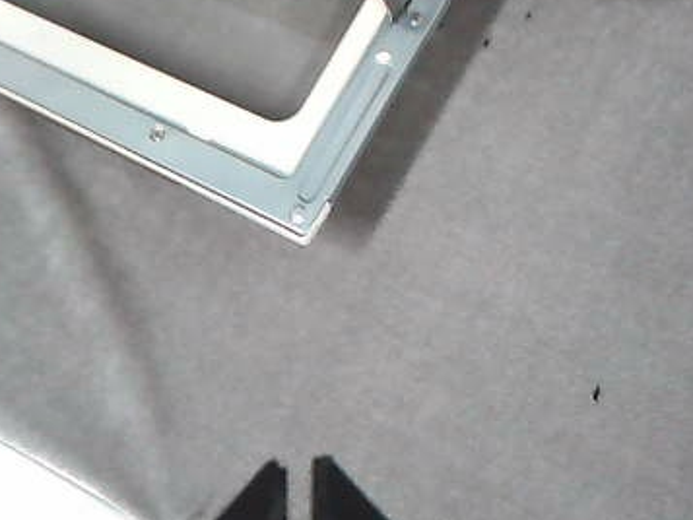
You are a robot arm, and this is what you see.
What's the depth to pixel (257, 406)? Roughly 37.7cm
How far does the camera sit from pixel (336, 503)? Roughly 10.5cm
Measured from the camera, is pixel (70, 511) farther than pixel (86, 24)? No
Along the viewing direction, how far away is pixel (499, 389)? Roughly 36.1cm
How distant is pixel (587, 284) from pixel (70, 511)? Roughly 24.1cm
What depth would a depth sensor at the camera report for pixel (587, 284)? Roughly 36.8cm
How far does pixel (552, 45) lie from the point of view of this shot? Roughly 40.5cm
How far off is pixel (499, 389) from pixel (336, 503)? Roughly 26.5cm
